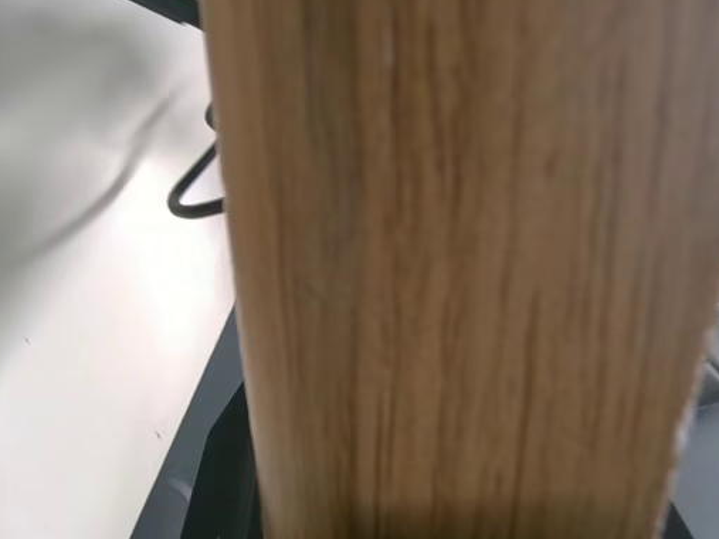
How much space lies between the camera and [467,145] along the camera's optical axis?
0.05 metres

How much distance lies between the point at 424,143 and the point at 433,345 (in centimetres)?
2.0

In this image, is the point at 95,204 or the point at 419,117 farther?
the point at 95,204

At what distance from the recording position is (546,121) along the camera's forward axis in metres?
0.05

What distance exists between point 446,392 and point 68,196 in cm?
23.1

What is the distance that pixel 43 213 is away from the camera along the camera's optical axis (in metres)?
0.23

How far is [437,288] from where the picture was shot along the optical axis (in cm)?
5.5

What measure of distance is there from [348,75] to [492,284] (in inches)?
0.94

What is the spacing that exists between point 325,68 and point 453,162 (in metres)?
0.01

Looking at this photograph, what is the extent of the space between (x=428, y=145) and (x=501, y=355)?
23 millimetres

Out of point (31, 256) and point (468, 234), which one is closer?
point (468, 234)

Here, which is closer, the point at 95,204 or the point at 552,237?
the point at 552,237

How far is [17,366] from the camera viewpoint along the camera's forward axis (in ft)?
0.65

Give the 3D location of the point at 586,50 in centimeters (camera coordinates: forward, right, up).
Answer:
(4.7, 1.9, 1.9)

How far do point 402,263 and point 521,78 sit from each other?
20mm

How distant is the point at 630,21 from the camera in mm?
46

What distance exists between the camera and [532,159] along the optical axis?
5.0cm

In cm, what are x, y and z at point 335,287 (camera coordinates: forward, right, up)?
(5.5, -0.2, -0.2)

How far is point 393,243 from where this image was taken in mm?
54

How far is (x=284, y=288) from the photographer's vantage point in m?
0.06

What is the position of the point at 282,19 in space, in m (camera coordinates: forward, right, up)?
(0.047, -0.007, 0.021)
